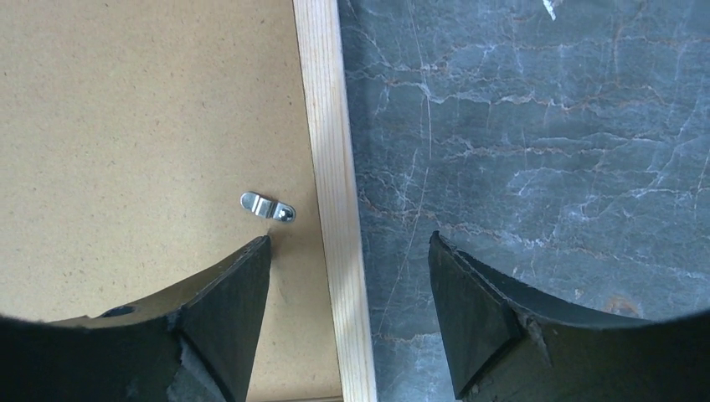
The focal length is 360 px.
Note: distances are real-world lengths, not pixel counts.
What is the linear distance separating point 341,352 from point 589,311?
11.0cm

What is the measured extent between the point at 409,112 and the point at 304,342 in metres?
0.114

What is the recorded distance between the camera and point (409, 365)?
0.177 metres

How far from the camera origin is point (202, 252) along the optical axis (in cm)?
15.7

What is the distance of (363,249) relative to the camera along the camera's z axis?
16.5 centimetres

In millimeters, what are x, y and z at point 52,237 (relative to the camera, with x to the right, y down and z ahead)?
(-130, 15, 155)

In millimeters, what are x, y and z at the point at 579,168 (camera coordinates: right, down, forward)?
(99, -15, 156)

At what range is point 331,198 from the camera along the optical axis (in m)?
0.144

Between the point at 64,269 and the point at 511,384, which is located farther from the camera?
the point at 64,269

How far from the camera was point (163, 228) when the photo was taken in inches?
6.12

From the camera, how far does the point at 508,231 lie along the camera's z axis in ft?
0.533

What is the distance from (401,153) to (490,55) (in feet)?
0.175

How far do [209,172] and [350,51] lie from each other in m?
0.076

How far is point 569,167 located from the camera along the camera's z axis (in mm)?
156

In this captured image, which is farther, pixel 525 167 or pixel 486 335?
pixel 525 167

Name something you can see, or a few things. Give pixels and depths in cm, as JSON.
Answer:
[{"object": "metal clip", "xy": [268, 207], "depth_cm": 15.1}]

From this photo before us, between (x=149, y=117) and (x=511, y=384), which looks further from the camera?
(x=149, y=117)

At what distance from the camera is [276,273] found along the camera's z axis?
0.161 meters
